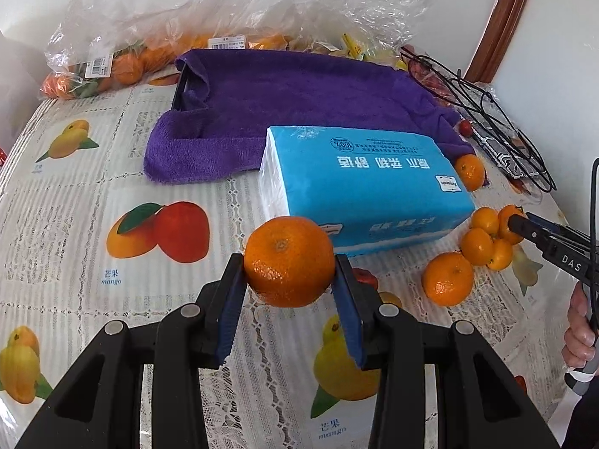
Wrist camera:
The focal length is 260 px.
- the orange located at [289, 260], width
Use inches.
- Around 1.4 in, I'd say.
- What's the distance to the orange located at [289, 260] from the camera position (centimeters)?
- That's 9.7 cm.
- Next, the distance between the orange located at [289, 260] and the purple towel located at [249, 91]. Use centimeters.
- Around 26.0 cm, point to point.
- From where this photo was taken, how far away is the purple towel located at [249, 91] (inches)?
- 11.9 in from the camera.
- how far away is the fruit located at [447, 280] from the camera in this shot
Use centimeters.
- 15.6 cm.
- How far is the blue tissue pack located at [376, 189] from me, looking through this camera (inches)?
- The depth is 6.1 in.
